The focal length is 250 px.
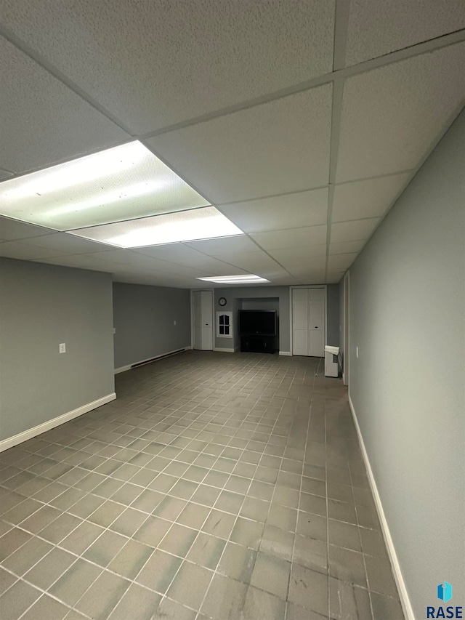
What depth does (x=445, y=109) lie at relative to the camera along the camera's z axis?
73 centimetres

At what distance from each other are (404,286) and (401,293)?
0.20ft

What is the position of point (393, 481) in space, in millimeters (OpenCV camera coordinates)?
(984, 1049, 1513)

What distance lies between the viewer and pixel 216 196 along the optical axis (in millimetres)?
1276

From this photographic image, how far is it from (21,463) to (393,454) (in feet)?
10.9

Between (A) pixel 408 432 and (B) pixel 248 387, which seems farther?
(B) pixel 248 387

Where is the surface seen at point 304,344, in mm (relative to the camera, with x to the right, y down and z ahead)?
(2154, 1017, 7367)

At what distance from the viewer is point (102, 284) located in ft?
12.8

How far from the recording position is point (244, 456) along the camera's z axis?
102 inches

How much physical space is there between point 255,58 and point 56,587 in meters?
2.53

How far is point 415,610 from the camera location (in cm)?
115

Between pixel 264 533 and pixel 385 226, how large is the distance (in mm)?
2276

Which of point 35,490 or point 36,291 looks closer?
point 35,490

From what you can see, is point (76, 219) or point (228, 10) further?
point (76, 219)

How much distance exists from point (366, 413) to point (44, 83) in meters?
3.02

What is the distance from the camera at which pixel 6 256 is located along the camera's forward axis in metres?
2.68

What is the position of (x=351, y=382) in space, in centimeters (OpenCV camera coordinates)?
(185, 113, 386)

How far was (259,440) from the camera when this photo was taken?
2.91m

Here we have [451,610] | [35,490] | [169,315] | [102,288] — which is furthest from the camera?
[169,315]

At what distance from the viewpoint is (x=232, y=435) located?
3.03 metres

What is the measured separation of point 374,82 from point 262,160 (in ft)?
1.35

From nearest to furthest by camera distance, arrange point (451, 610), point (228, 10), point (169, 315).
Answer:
point (228, 10) → point (451, 610) → point (169, 315)

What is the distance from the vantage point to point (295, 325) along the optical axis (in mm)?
7445
